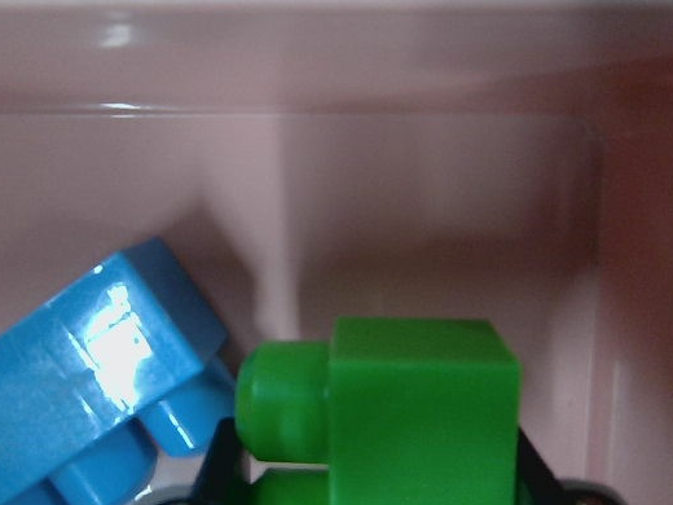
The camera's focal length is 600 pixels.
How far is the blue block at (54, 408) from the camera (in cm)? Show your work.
True size ≈ 5.6 cm
Edges: (1, 336), (122, 502)
Apparent size = √((122 - 1)² + (502 - 336)²) = 205 px
Depth = focal length × true size / apparent size = 600 × 5.6 / 205 = 16.4 cm
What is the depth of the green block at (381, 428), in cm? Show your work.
True size ≈ 5.9 cm
Edges: (237, 428), (517, 428)
Apparent size = 517 - 237 = 280 px
Depth = focal length × true size / apparent size = 600 × 5.9 / 280 = 12.6 cm
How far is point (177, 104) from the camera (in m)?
0.176
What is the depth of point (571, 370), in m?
0.186
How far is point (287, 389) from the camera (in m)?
0.128
